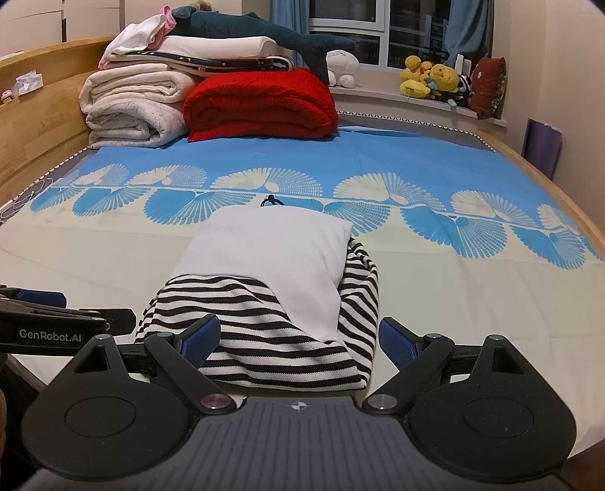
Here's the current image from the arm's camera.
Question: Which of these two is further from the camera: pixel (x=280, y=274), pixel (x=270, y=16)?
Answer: pixel (x=270, y=16)

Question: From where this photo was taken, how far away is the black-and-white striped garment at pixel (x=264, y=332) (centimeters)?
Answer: 26.9 cm

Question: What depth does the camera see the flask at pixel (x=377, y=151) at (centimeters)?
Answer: The camera can't see the flask from here.

